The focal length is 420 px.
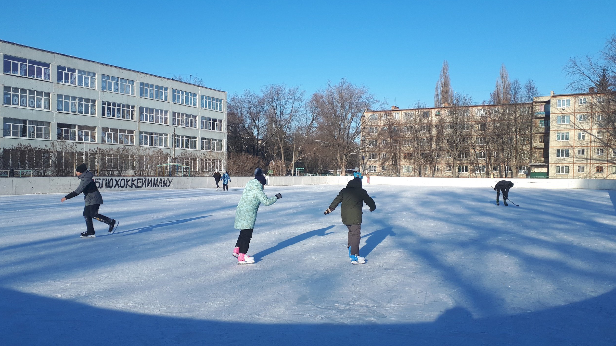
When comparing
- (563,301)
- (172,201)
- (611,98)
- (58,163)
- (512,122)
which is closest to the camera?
(563,301)

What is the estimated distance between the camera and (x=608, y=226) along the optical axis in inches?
494

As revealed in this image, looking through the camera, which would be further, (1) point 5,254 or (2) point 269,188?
(2) point 269,188

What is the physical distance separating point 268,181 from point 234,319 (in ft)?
127

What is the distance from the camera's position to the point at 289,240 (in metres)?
9.61

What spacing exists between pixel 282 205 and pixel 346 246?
10.3m

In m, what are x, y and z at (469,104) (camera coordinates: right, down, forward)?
(25.03, -10.61, 64.91)

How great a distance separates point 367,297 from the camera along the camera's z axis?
17.8 feet

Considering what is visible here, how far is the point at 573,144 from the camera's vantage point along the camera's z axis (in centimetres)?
6247

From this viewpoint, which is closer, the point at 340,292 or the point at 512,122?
the point at 340,292

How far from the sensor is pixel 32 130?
130ft

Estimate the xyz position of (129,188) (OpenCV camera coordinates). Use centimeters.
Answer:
(-1284, 111, 3002)

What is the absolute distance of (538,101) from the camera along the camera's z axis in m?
70.8

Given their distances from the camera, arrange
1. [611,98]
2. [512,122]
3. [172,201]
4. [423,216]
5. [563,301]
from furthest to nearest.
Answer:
[512,122], [611,98], [172,201], [423,216], [563,301]

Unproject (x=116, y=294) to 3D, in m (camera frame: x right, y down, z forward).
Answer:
(-2.49, 1.58, 5.43)

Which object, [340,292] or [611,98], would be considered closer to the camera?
[340,292]

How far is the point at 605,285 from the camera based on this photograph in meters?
6.09

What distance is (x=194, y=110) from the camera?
183 ft

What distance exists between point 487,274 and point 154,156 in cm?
3372

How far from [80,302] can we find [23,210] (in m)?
12.7

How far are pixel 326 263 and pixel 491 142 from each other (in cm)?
6225

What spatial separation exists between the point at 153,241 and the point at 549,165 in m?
68.5

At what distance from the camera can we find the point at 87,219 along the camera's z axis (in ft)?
31.0
